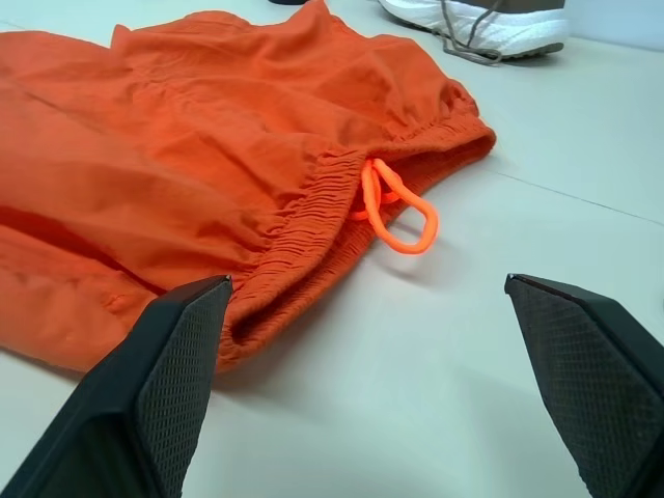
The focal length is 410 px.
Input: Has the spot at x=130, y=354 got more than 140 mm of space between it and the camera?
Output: Nope
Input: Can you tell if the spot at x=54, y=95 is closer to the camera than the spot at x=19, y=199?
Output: Nope
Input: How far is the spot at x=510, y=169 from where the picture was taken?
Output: 269 mm
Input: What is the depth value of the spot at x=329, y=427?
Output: 133 mm
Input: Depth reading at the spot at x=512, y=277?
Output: 102 mm
